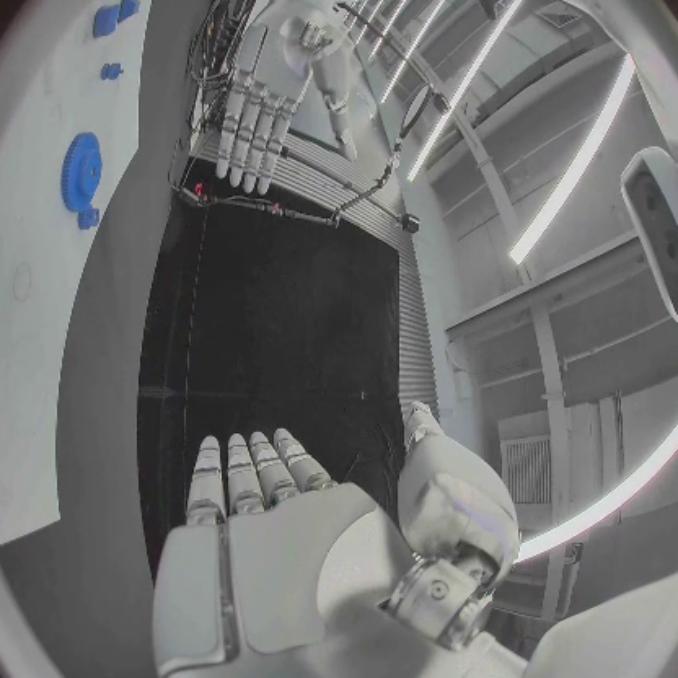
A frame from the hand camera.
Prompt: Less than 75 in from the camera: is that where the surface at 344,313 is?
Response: Yes.

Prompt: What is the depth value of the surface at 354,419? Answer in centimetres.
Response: Looks like 102.1 cm.

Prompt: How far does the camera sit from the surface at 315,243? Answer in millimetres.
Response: That's 1132 mm.

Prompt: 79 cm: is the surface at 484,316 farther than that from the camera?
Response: Yes.

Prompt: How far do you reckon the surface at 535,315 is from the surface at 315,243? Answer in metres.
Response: Straight line: 1.726 m.

